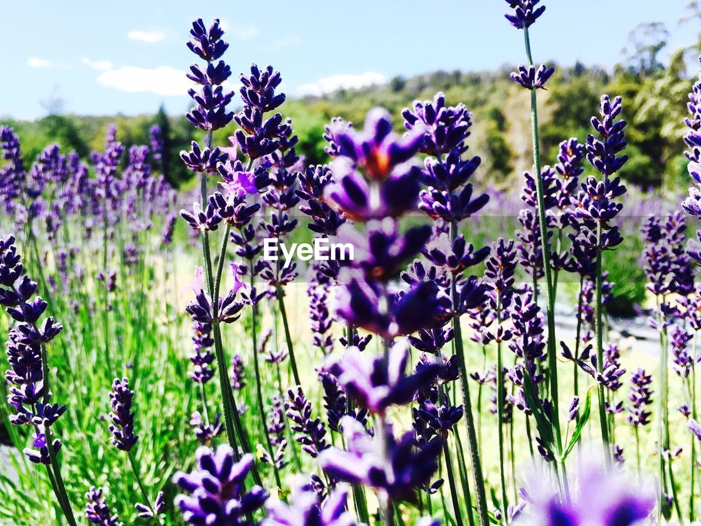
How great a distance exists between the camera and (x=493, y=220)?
1480 cm

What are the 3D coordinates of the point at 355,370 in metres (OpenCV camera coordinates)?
(0.01, 0.16, 0.82)

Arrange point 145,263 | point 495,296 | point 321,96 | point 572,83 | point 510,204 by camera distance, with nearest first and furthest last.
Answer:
1. point 495,296
2. point 145,263
3. point 510,204
4. point 572,83
5. point 321,96

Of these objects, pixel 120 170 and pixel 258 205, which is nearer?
pixel 258 205

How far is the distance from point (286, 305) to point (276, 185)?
6.44m

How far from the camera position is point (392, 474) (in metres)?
0.77

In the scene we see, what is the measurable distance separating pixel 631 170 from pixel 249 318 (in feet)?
91.8

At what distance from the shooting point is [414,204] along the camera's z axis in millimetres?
814

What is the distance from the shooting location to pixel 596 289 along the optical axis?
7.08ft

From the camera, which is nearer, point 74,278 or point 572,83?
point 74,278

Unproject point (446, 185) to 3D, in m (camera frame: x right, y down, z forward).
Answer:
(0.27, -0.22, 1.54)

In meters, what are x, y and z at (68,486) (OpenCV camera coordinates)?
(-1.93, 1.53, 3.90)

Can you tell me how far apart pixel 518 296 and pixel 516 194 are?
18573mm

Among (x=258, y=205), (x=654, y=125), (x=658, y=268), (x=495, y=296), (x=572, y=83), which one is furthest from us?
(x=572, y=83)

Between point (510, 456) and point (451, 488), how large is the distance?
128cm

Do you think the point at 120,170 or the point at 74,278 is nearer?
the point at 74,278

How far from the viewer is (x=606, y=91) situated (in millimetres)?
37770

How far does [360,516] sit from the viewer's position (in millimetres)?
1883

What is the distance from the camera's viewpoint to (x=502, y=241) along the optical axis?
88.4 inches

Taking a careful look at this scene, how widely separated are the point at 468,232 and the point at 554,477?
1179 cm

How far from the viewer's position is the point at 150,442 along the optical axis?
12.9ft

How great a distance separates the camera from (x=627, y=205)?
14.9m

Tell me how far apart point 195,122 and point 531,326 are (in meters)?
1.64
